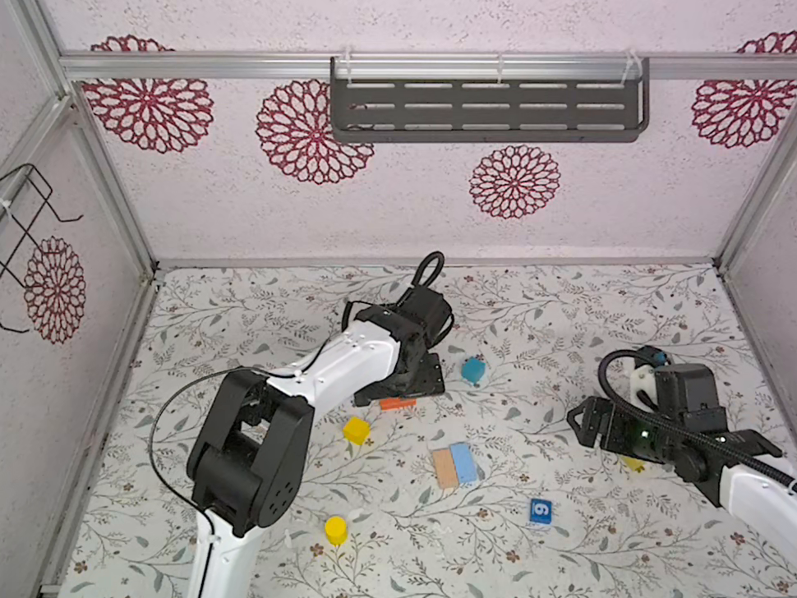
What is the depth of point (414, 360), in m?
0.759
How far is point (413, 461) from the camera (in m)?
0.963
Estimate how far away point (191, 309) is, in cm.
116.7
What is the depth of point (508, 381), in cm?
106.5
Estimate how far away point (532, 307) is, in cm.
117.1
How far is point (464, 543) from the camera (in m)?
0.883
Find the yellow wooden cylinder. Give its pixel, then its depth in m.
(335, 530), 0.868 m
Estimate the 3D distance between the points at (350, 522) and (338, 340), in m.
0.358
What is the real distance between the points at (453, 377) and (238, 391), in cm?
55.9
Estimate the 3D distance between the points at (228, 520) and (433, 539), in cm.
39.3
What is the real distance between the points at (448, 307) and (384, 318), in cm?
12.8
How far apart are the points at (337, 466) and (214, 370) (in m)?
0.297
